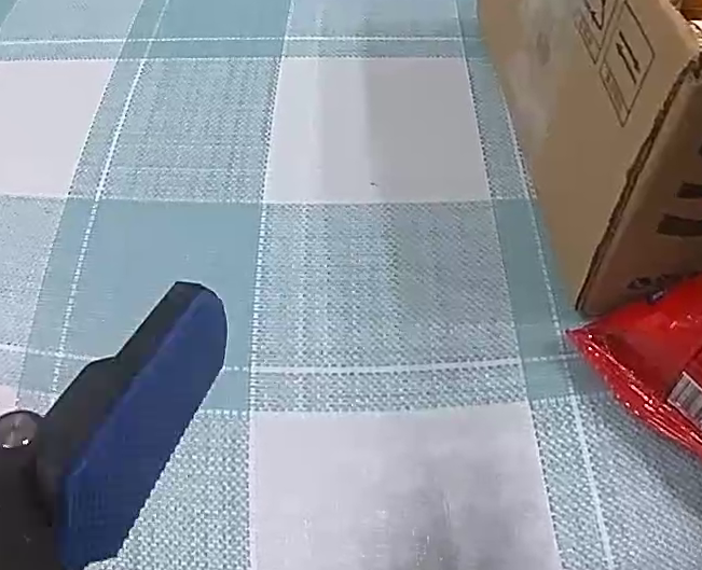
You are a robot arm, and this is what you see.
Is point x=676, y=402 located more distant from the camera compared to point x=301, y=255? Answer yes or no.

no

need distance point x=521, y=519 to the chip bag located at x=691, y=373
Reply in plain English.

roughly 7.4 cm

distance from camera to the chip bag located at x=691, y=373? Reply in plain English.

Somewhere near 19.7 cm.

